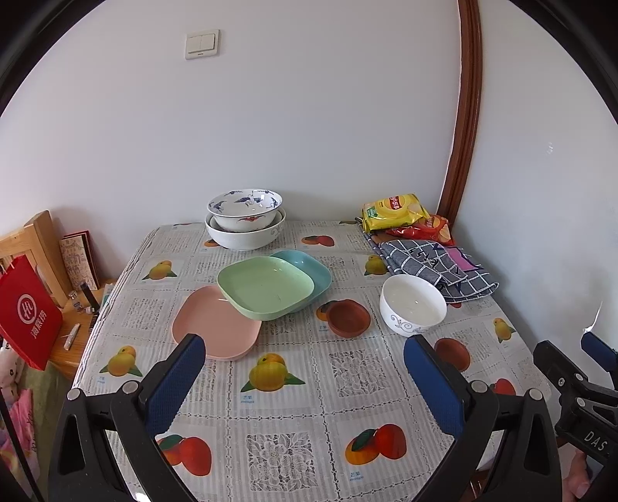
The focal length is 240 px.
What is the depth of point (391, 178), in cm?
67.8
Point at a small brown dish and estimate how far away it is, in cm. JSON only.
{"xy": [348, 319], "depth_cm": 37.9}
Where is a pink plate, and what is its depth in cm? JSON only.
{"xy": [228, 333], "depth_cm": 35.2}
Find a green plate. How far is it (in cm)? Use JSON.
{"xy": [265, 288], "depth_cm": 40.8}
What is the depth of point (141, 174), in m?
0.53
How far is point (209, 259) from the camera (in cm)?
50.9
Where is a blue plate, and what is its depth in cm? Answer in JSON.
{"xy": [301, 260], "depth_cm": 49.4}
